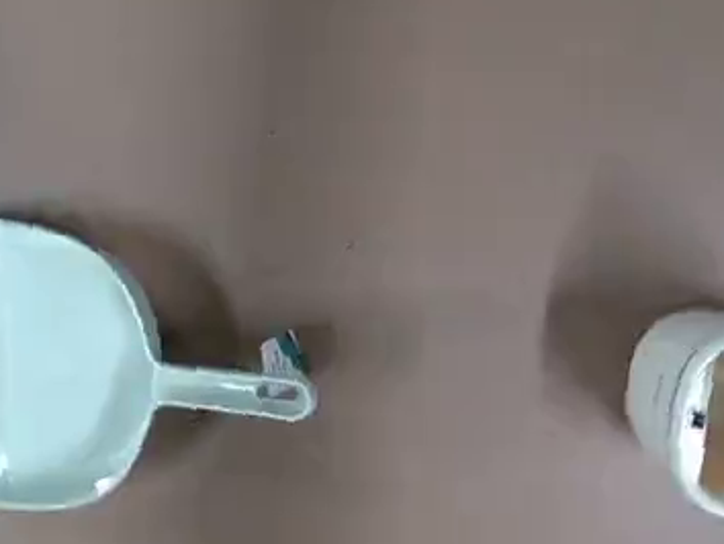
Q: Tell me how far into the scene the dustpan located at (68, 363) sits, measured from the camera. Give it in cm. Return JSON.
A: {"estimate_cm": 64.8}
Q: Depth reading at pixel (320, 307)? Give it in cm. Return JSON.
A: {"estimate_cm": 63.8}
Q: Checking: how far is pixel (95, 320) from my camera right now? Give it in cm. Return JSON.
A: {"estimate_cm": 64.4}
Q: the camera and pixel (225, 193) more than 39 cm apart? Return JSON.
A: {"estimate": true}
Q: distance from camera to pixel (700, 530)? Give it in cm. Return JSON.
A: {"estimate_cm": 63.6}
